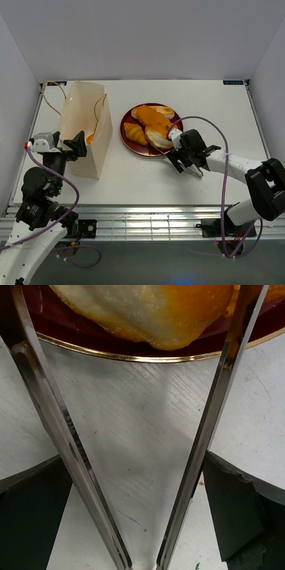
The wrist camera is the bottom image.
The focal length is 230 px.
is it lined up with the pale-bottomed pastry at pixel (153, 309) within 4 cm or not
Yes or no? no
